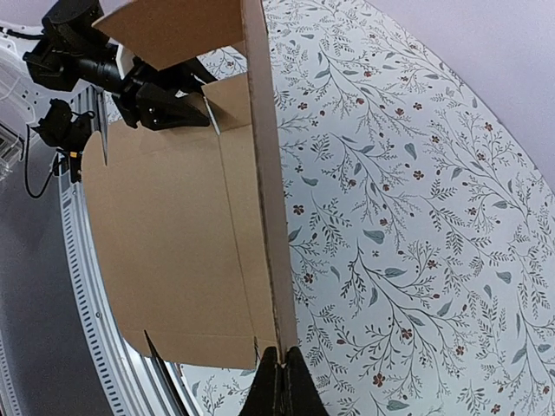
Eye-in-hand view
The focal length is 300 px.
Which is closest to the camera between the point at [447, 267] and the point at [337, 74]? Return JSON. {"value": "point at [447, 267]"}
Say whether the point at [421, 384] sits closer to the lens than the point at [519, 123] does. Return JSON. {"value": true}
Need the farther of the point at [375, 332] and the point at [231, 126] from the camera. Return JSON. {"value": "point at [375, 332]"}
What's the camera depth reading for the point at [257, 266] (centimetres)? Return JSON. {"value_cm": 33.7}
